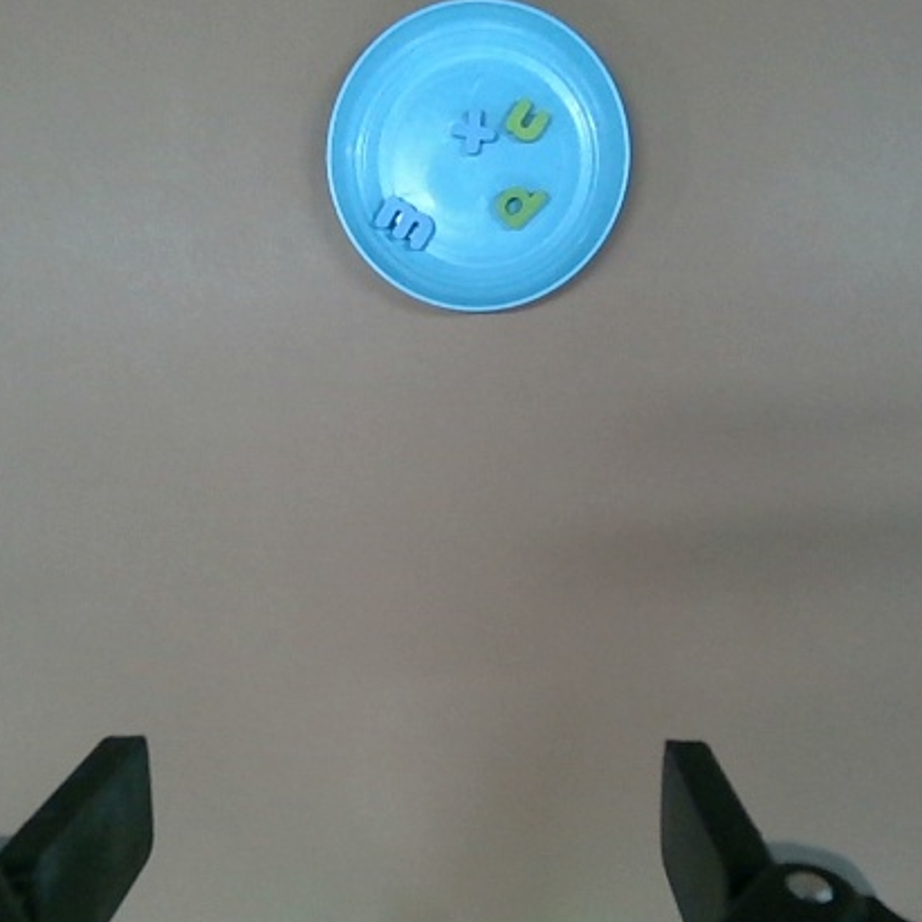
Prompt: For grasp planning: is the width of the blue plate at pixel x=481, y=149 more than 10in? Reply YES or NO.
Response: NO.

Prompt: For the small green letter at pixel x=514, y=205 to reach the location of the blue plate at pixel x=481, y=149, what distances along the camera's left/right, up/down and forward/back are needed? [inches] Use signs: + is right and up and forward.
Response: -0.9, 1.5, -0.2

